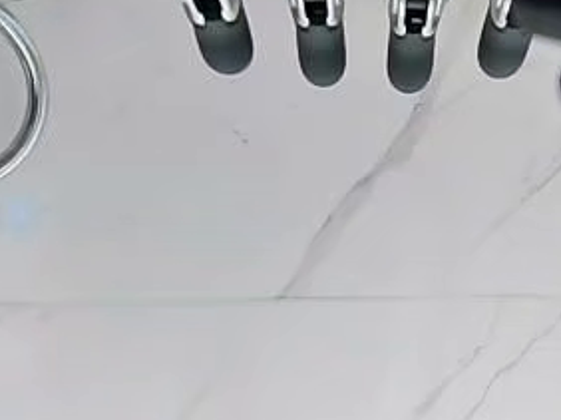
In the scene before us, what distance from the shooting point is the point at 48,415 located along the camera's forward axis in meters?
0.835

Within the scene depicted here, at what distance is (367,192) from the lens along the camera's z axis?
0.987 metres

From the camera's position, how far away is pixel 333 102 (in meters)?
0.943

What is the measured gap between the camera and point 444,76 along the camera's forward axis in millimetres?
1040

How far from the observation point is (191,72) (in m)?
0.853

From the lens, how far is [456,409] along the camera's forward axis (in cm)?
114.2

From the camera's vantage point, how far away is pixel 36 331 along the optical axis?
820mm

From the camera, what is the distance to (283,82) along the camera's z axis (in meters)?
0.903

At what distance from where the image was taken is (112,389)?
855mm
